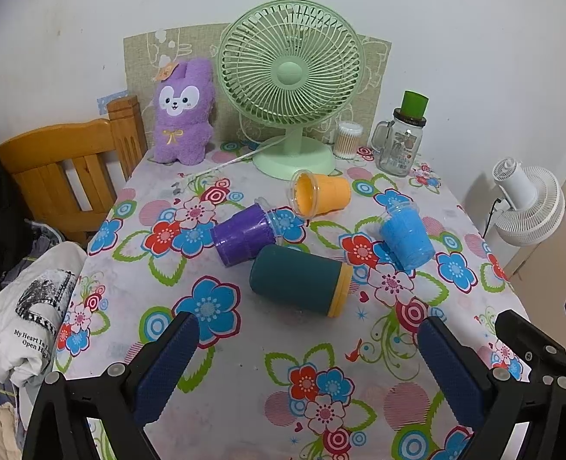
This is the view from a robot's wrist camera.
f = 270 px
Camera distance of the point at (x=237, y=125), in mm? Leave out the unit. 591
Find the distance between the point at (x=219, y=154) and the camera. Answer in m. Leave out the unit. 0.564
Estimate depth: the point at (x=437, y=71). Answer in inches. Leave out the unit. 19.5
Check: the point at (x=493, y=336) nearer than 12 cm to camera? No
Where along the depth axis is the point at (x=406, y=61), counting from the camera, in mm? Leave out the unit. 486
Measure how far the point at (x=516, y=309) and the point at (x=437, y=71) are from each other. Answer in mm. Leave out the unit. 573
